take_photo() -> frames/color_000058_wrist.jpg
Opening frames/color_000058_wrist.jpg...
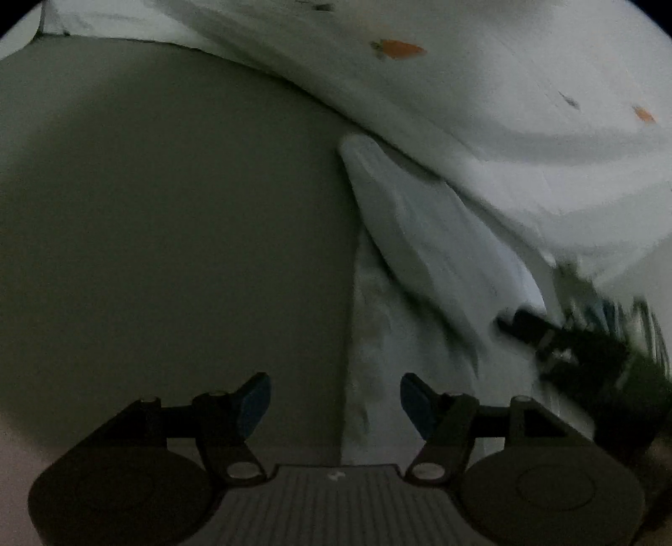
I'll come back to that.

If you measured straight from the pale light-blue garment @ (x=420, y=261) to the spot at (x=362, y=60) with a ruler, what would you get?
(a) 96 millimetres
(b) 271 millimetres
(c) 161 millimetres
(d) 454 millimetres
b
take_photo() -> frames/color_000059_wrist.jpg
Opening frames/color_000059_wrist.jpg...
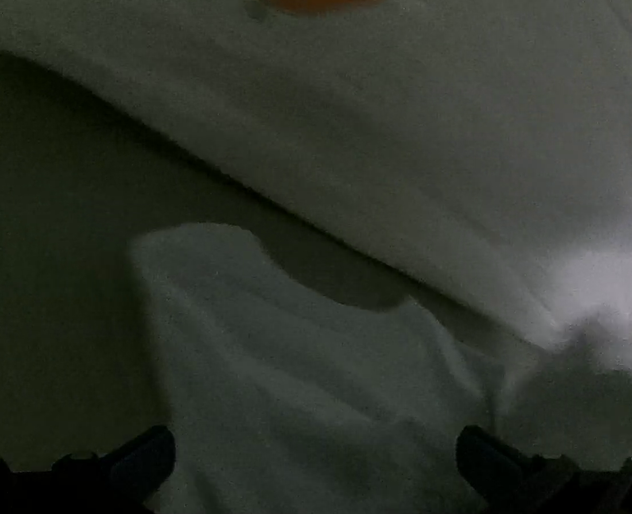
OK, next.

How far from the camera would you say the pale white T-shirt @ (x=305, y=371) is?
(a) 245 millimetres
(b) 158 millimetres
a
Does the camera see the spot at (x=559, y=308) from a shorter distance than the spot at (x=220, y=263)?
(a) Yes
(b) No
b
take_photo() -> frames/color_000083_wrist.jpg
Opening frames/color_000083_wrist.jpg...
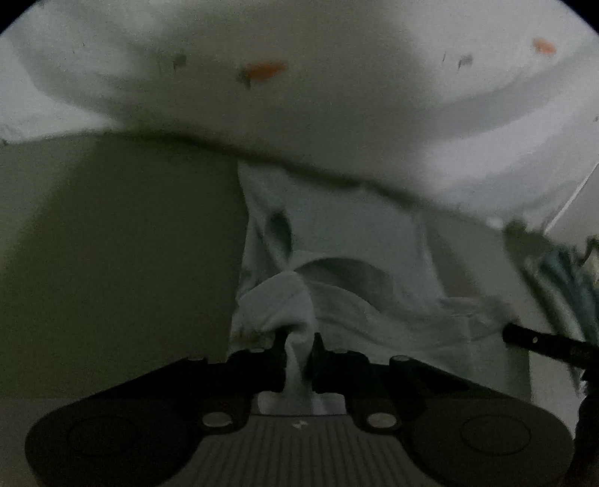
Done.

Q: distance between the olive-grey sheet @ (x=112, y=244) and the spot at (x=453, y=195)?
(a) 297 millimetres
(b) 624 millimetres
b
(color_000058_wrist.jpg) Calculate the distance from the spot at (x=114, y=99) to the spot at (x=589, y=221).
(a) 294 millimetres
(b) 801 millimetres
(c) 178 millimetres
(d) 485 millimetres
b
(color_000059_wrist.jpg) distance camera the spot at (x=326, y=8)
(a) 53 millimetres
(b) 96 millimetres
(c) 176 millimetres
c
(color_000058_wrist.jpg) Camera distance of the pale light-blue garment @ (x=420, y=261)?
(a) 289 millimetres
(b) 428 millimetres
a
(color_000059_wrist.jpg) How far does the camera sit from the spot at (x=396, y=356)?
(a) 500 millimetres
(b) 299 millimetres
b
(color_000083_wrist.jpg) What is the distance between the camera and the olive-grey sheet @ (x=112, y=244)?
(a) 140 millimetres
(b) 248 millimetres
b
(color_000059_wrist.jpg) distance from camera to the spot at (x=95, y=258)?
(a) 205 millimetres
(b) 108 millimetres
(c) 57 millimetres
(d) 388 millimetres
a
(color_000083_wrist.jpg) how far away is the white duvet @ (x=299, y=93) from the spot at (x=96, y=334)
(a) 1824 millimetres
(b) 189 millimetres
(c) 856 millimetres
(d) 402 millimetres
d
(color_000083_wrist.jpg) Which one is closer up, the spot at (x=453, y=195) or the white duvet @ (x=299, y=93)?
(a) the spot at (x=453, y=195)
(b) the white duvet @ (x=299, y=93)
b
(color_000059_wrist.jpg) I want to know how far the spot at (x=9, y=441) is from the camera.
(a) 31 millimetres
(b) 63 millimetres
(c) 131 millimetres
c
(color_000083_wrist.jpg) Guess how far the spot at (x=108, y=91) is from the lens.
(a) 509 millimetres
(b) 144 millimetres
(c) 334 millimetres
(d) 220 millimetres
c
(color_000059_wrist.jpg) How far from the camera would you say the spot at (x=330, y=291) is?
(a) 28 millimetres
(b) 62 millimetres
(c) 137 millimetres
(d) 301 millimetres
d
